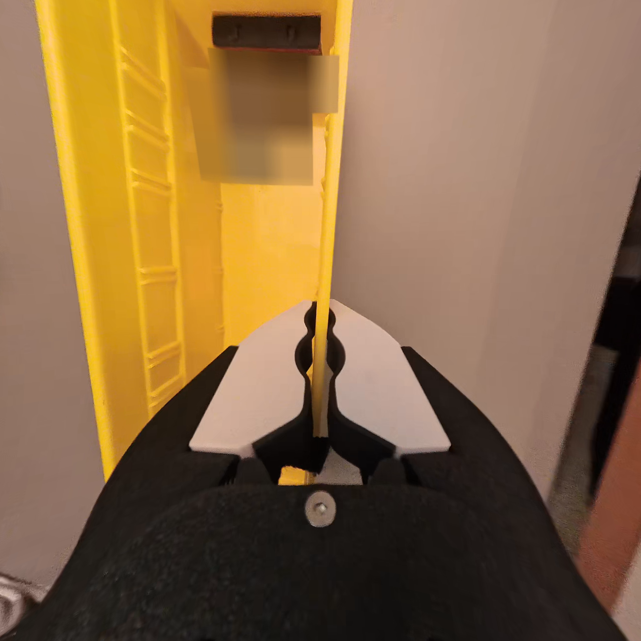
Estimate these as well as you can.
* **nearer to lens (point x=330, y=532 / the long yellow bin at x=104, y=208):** Point x=330, y=532
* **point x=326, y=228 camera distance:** 0.105 metres
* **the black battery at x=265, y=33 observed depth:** 0.136 metres
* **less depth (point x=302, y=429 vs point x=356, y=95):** Point x=302, y=429
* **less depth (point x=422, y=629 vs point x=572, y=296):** Point x=422, y=629
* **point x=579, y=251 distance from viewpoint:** 0.180 metres
